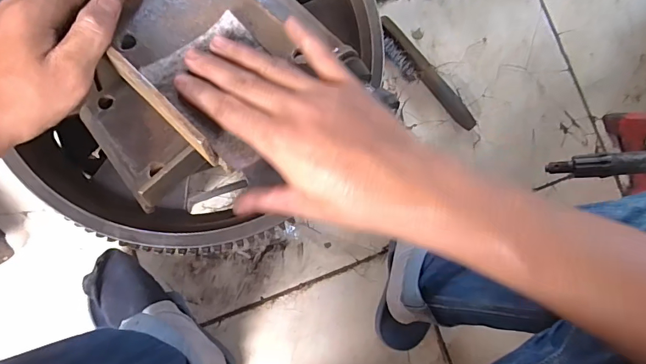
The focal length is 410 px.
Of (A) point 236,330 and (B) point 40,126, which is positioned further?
(A) point 236,330

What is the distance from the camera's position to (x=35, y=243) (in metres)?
0.602

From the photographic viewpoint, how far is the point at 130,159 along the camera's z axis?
299 mm

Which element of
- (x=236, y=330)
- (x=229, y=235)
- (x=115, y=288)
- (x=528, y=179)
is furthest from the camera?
(x=528, y=179)

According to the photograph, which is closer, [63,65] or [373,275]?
[63,65]

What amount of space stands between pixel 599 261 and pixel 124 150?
30.6cm

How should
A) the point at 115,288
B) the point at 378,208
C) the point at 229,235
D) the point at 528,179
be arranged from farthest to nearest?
the point at 528,179, the point at 115,288, the point at 229,235, the point at 378,208

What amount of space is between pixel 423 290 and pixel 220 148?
1.198ft

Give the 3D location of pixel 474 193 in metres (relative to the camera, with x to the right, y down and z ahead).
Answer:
(0.077, 0.006, 0.210)

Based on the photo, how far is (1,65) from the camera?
219 millimetres

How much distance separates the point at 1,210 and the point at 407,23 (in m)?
0.706

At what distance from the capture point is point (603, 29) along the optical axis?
2.416ft

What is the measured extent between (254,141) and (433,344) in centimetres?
56.3

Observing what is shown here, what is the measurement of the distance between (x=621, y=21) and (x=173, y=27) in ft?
2.665

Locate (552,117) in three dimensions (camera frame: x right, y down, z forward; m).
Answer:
(0.401, -0.113, 0.717)

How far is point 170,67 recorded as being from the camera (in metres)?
0.266

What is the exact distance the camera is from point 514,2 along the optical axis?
722mm

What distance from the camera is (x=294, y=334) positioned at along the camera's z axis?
639 mm

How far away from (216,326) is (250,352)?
65 mm

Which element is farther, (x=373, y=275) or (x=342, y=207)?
(x=373, y=275)

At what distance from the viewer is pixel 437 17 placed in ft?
2.324

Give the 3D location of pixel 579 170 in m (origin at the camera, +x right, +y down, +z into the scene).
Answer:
(0.300, -0.014, 0.483)

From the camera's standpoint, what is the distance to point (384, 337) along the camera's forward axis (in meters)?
0.622
